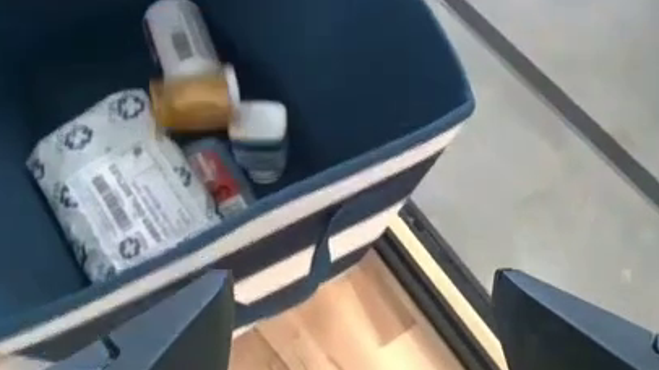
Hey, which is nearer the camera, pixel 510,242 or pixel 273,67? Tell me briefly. Pixel 273,67 is the nearer one.
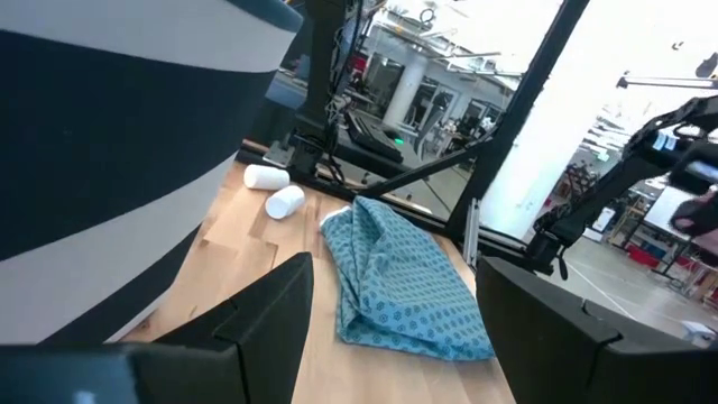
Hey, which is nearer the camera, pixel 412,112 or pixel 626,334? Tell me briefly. Pixel 626,334 is the nearer one.
